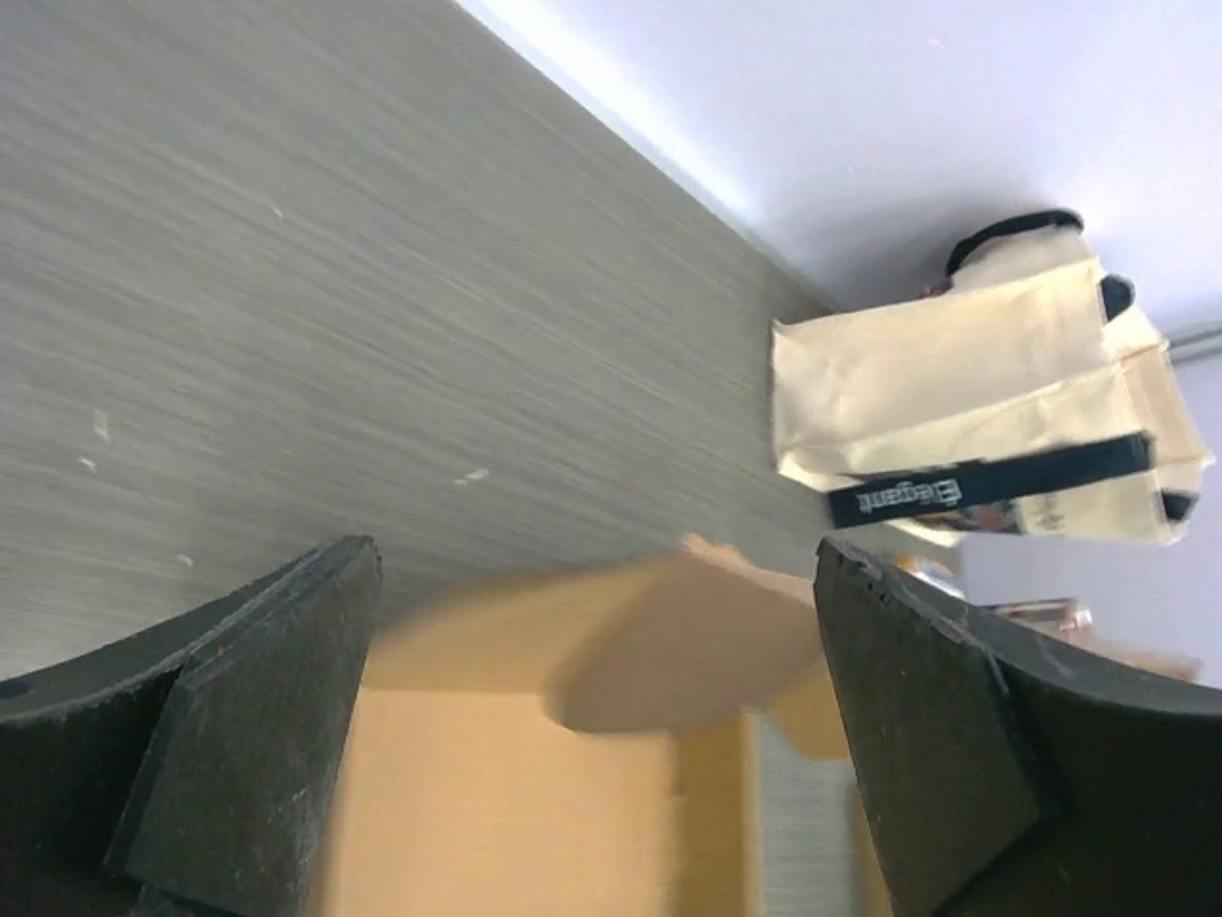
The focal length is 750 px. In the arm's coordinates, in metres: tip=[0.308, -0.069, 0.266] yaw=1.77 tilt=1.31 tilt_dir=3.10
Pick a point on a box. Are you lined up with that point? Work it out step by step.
Box: pixel (548, 763)
Spot straight below the gripper: (209, 648)
Offset right in the image ≈ 0.192 m
Offset up in the image ≈ -0.052 m
Image right, in the arm's axes = (cos(yaw), sin(yaw)) = (cos(1.77), sin(1.77)) = (-0.198, 0.980)
Image up, in the arm's axes = (-sin(yaw), cos(yaw)) = (-0.980, -0.198)
Move = offset right × image right + offset up × image up = 0.192 × (-0.198, 0.980) + (-0.052) × (-0.980, -0.198) = (0.013, 0.198) m
Target = tip + move = (0.308, -0.069) + (0.013, 0.198) = (0.321, 0.129) m
Length of the move = √(0.013² + 0.198²) = 0.198 m
Lined up (within 0.02 m)? 0.198 ≥ 0.02, so no
